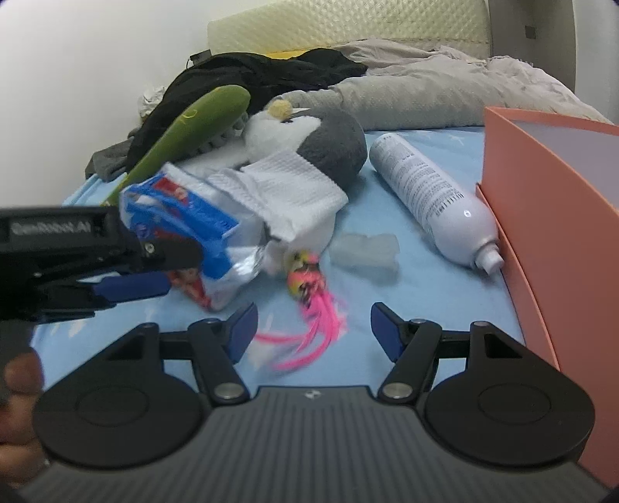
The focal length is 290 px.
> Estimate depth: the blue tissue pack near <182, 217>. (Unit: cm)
21.3 centimeters
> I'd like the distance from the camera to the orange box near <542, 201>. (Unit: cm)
14.1 centimeters
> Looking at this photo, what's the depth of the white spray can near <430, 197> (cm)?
24.3 centimeters
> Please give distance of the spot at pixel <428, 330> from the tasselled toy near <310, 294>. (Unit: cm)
14.4 centimeters
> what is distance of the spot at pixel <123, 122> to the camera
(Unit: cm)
137.3 centimeters
